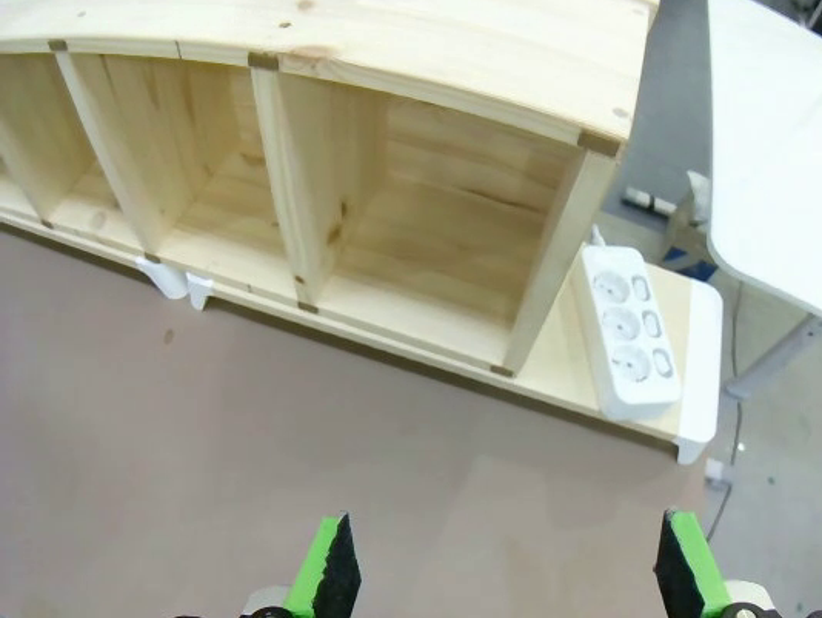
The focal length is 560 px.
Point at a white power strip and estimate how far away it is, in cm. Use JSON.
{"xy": [631, 355], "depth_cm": 50.4}
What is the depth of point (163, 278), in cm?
51.7
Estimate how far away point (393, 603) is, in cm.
45.7
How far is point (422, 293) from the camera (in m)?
0.516
